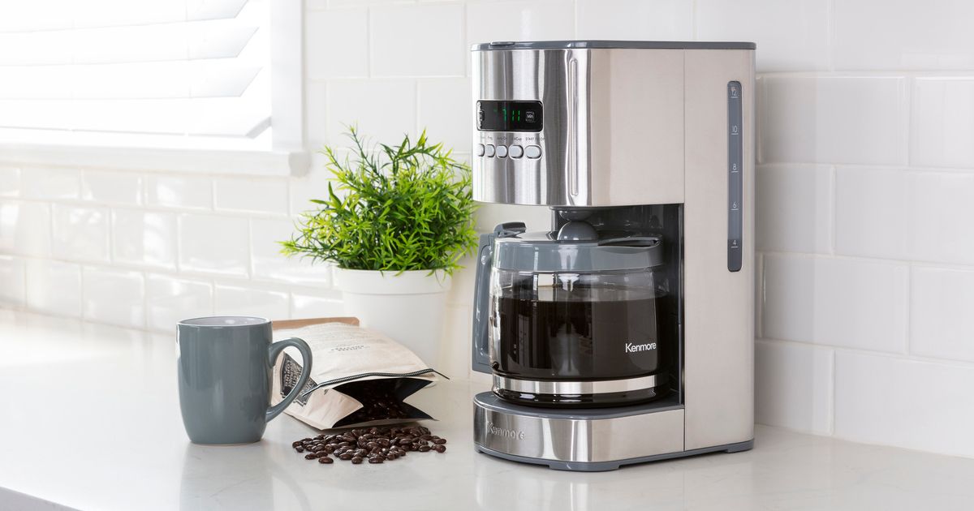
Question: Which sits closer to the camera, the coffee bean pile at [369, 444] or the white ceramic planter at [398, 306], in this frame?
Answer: The coffee bean pile

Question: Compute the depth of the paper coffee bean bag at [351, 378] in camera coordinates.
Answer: About 4.9 feet

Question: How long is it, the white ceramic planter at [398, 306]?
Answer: About 0.4 feet

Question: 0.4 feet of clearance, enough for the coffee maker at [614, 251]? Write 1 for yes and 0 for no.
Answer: 0

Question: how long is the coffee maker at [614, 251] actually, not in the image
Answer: About 1.1 feet

